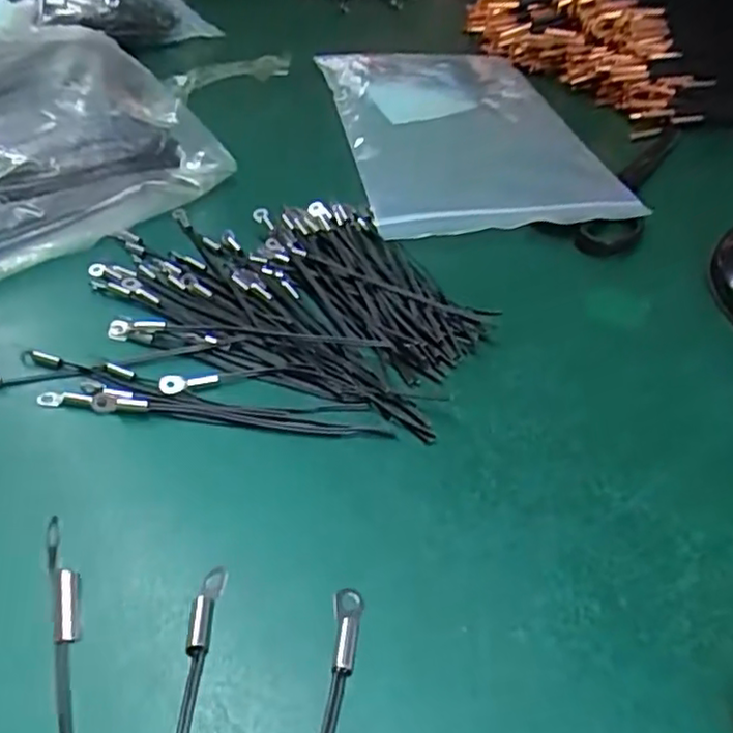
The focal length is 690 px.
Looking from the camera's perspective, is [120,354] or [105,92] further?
[105,92]

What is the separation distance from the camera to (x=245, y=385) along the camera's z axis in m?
0.30

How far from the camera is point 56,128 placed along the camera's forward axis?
0.36 meters

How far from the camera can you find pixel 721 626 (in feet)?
0.78

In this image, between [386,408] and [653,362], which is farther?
[653,362]

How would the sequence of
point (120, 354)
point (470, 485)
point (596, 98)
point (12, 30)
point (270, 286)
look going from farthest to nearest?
1. point (596, 98)
2. point (12, 30)
3. point (270, 286)
4. point (120, 354)
5. point (470, 485)

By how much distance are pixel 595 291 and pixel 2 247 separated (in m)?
0.30

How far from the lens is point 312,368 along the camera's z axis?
0.30 meters

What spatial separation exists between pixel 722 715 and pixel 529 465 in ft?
0.35

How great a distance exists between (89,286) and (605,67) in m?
0.39

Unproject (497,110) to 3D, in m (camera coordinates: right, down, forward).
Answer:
(0.092, -0.179, 0.483)

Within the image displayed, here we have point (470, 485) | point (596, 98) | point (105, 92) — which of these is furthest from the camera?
point (596, 98)

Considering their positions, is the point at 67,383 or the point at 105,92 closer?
the point at 67,383

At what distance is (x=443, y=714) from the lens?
21.3cm

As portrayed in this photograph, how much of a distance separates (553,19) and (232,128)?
0.845 ft

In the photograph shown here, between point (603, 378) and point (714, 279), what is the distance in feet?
0.40

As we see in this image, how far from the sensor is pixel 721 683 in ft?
0.73

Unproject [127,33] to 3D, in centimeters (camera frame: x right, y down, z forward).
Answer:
(-18.1, -25.3, 52.5)

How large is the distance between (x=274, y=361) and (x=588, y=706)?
181 mm

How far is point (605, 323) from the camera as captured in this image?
1.132ft

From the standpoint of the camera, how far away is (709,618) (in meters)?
0.24

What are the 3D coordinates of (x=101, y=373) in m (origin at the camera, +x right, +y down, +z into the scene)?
(-0.115, 0.003, 0.300)

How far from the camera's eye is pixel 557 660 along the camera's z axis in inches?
9.01
